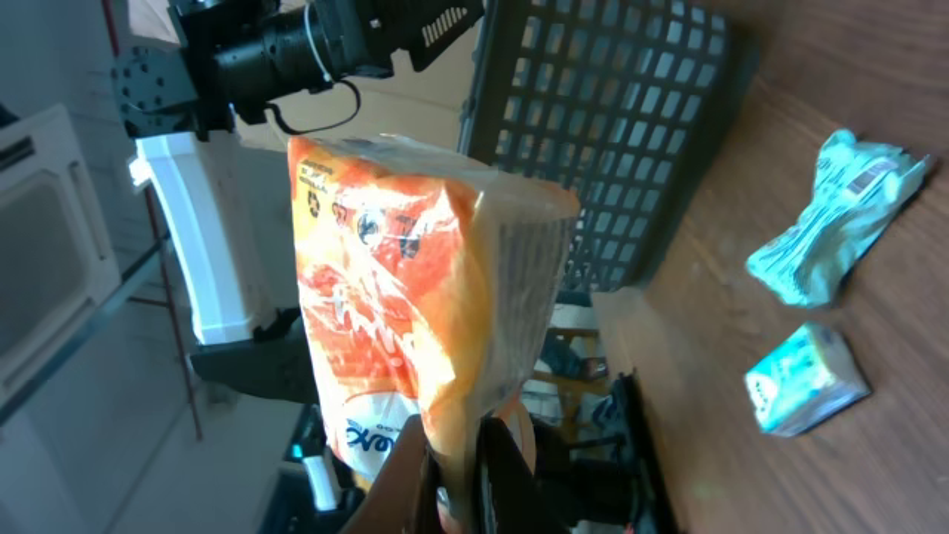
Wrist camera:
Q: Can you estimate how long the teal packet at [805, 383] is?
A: I'd say 7.6 cm.
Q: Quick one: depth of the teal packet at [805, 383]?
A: The teal packet at [805, 383] sits about 31.2 cm away.
